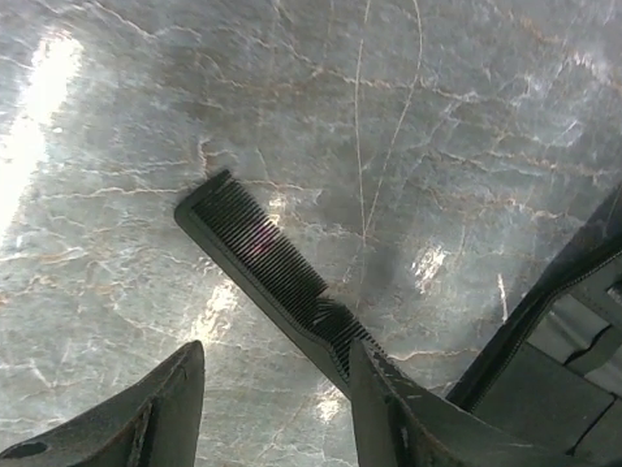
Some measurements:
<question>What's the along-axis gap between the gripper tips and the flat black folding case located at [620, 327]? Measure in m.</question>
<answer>~0.072 meters</answer>
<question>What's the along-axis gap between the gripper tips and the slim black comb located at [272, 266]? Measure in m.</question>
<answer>~0.059 meters</answer>
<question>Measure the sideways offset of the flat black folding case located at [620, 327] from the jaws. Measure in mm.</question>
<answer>177 millimeters to the right</answer>
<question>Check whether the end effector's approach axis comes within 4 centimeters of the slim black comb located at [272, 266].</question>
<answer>yes</answer>
